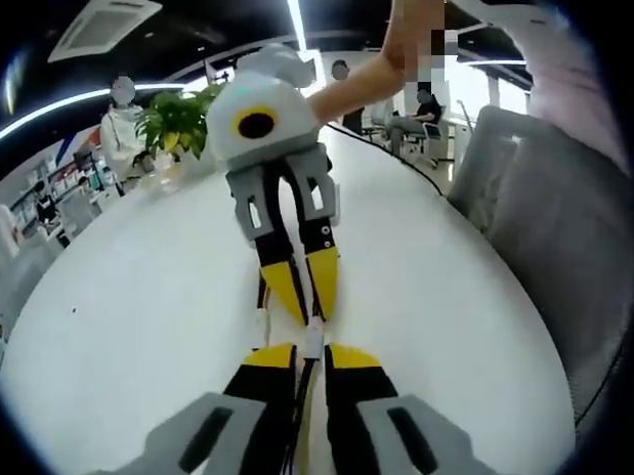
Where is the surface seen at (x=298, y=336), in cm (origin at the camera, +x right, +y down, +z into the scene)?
(-1.4, 7.3, 14.8)

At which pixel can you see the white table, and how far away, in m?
(141, 297), 0.191 m

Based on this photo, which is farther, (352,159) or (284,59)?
(352,159)

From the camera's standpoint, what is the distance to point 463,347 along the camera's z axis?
11.5cm

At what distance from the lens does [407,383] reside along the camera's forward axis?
10.5cm

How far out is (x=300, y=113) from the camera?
0.127 m

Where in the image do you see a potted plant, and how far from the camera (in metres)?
(177, 123), 0.452 metres

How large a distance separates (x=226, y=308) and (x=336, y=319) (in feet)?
0.322

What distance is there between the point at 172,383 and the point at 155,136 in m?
0.695

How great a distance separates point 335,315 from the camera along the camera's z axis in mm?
160

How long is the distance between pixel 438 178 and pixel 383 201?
280.6 cm

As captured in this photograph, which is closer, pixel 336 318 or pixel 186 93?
pixel 336 318

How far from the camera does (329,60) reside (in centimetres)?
380.8

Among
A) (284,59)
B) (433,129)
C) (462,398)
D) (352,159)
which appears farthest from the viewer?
(433,129)

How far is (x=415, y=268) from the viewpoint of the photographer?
190mm

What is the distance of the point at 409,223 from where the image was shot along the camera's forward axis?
0.254 metres

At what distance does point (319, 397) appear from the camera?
107mm

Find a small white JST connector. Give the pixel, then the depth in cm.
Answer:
(313, 336), 13.7 cm

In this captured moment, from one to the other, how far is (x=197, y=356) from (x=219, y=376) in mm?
29

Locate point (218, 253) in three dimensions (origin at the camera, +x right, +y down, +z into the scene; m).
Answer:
(-0.122, 0.019, 0.248)
